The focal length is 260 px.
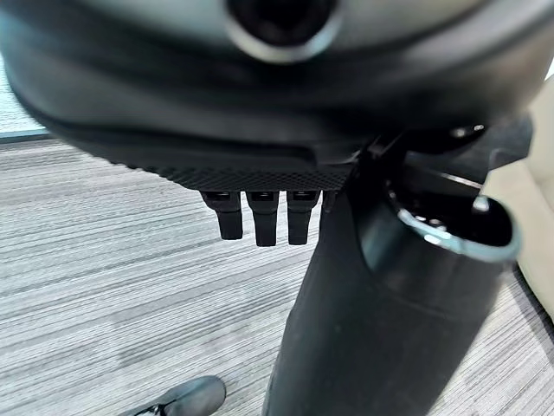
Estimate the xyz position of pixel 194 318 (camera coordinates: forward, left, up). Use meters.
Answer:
(0.551, 0.200, -0.210)

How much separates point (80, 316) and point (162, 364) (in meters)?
0.179

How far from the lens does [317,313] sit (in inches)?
3.09

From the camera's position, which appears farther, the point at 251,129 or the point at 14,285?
the point at 14,285

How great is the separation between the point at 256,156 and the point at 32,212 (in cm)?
69.6

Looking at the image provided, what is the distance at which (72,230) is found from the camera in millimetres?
543

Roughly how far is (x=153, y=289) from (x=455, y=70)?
2.016ft

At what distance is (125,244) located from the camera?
560mm

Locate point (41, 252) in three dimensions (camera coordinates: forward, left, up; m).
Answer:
(0.516, 0.490, -0.068)

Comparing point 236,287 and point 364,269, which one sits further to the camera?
point 236,287

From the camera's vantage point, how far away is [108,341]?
500mm

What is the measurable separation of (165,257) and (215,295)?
5.34 inches

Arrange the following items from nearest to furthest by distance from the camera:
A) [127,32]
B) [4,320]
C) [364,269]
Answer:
1. [127,32]
2. [364,269]
3. [4,320]

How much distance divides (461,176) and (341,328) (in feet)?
0.161

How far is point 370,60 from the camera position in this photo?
4.8 cm

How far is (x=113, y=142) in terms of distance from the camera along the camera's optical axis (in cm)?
5.7

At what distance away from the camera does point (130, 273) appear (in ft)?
1.789

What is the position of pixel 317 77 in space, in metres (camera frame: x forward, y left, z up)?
(0.049, -0.005, 0.026)

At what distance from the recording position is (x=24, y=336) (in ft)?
1.530

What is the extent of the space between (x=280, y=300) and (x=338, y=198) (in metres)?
0.578

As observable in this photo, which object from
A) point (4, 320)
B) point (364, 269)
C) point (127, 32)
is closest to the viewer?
point (127, 32)

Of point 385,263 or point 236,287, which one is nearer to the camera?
point 385,263

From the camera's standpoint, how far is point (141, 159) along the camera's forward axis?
6.3 centimetres
